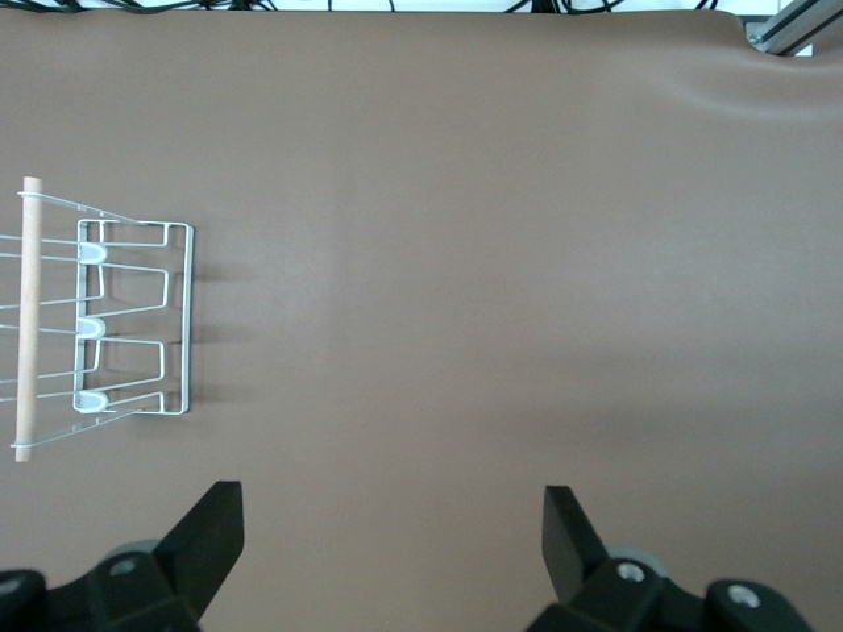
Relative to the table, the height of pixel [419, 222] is 0.0 centimetres.
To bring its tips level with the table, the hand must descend 44.7 centimetres.
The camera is 61.0 centimetres above the table.
